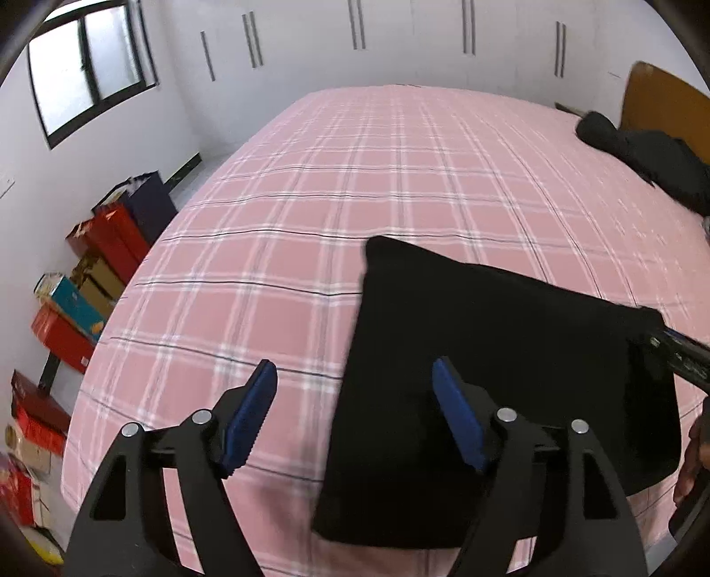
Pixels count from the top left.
Tell me if the spot at (182, 119) is nearer to the camera than 1 metre. Reply YES or NO.
=> NO.
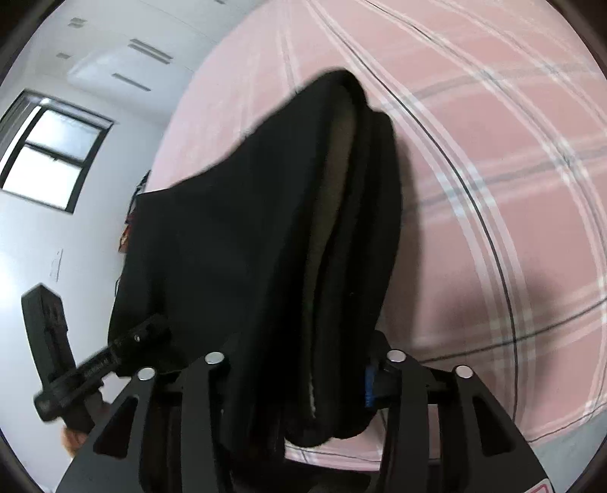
Tell me if the spot at (459, 164) is nearer to the camera than 0.07 metres. Reply YES or NO.
=> NO.
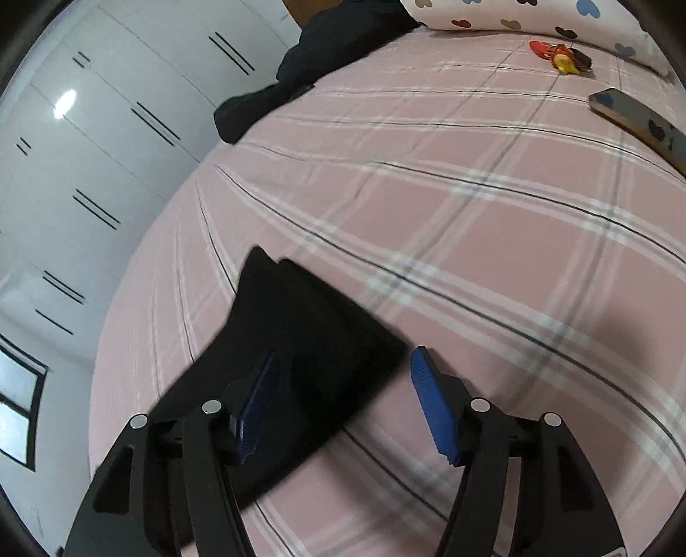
Tell me if the spot at (310, 262) is nearer to the camera than 0.09 metres. Reply YES or NO.
=> NO.
